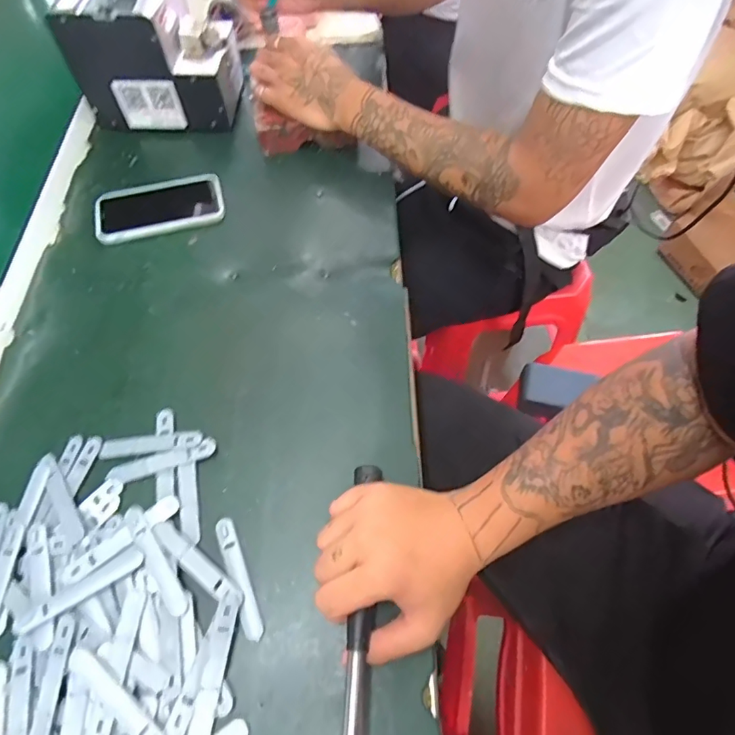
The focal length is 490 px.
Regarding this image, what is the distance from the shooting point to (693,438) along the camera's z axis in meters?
0.346

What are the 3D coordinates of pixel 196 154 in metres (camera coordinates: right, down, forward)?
(-0.227, -0.282, 0.650)

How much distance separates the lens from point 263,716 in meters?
0.350

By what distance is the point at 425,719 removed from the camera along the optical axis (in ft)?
1.135

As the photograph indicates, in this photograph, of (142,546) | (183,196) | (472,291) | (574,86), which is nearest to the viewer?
(142,546)

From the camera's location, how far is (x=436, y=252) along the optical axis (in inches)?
30.89

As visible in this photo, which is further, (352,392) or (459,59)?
(459,59)

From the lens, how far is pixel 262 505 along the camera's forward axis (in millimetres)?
420

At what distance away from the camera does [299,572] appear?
0.395 meters

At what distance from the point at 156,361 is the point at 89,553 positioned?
0.188 meters

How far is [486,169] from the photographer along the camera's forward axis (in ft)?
1.724

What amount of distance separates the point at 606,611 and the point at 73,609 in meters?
0.438

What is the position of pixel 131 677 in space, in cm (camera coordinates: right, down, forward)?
(-16.8, 22.0, 34.9)

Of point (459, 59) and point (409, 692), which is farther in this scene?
point (459, 59)

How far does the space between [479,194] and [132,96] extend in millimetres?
458

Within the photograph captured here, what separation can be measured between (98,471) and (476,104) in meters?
0.627

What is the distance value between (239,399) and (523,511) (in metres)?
0.275

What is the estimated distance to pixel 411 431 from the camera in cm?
44.8

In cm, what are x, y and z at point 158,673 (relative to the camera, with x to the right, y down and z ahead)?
(-15.0, 22.0, 35.2)

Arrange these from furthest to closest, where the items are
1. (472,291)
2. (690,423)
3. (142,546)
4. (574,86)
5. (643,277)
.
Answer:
(643,277) → (472,291) → (574,86) → (142,546) → (690,423)

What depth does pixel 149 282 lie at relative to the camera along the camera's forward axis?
1.779 ft

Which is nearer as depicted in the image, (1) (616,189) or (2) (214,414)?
(2) (214,414)

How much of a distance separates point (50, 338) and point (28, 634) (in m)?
0.275
